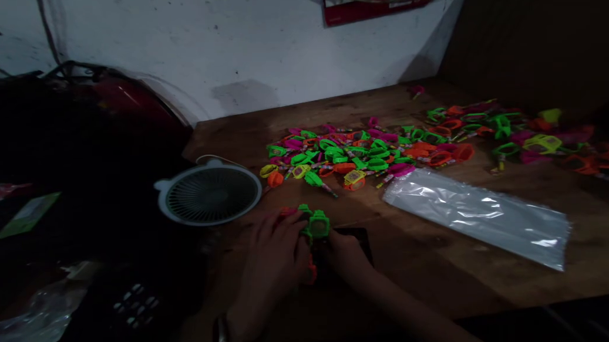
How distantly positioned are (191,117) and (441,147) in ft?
3.220

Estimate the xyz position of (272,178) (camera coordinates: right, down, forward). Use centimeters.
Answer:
(-8.0, 2.4, 49.0)

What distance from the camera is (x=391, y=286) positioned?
271 millimetres

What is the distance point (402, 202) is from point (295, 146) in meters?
0.353

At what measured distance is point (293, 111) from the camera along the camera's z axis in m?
0.800

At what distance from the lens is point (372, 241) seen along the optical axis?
14.31 inches

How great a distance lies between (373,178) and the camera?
463 millimetres

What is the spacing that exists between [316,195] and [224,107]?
0.685 meters

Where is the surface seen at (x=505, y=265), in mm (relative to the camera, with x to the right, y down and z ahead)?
(328, 204, 297)

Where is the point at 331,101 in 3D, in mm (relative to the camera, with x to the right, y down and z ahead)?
(124, -415, 804)

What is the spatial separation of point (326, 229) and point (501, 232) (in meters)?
0.322

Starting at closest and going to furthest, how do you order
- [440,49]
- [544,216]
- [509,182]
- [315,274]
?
[315,274] < [544,216] < [509,182] < [440,49]

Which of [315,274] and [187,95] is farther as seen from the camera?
[187,95]

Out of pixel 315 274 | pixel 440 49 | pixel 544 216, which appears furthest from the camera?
pixel 440 49

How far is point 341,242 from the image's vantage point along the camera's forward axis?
11.97 inches

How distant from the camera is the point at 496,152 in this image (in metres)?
0.427

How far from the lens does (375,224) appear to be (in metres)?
0.385

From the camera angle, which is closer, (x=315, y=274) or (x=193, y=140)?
(x=315, y=274)

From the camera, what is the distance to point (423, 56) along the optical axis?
68.3cm

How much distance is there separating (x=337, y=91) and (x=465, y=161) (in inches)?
24.79

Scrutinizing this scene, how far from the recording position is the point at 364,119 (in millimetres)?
647

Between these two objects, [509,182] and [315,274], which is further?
[509,182]

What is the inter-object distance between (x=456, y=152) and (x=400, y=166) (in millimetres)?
141
